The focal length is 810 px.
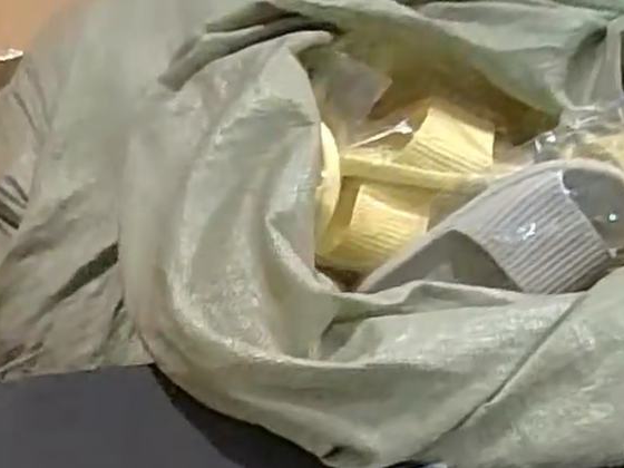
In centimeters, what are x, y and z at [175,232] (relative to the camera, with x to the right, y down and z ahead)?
(-10.3, -0.1, 60.6)

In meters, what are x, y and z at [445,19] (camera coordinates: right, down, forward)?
(0.138, -0.222, 0.839)

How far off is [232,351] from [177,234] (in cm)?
11.4

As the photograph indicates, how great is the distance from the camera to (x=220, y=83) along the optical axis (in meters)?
0.73

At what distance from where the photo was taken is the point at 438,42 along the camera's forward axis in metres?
0.84

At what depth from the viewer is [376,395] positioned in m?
0.53

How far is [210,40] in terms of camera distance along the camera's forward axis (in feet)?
2.60

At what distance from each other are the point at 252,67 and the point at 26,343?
0.41 metres

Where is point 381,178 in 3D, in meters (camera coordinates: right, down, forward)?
(0.072, -0.057, 0.831)

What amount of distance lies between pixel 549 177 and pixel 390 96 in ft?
0.68

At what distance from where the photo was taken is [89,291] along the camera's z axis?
869 mm

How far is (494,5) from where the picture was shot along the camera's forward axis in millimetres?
850

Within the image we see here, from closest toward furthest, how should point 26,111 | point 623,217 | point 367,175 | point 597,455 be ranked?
point 597,455, point 623,217, point 367,175, point 26,111

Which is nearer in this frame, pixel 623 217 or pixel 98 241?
pixel 623 217

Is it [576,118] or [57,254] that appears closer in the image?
[576,118]

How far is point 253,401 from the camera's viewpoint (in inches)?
21.24

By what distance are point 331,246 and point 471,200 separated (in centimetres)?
15.5

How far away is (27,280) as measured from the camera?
88.4 centimetres

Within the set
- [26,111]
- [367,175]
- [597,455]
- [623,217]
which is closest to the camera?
[597,455]

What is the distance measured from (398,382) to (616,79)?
49.1 centimetres

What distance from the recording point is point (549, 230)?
736 millimetres

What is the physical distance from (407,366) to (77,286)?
476 millimetres

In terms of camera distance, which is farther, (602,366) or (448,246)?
(448,246)
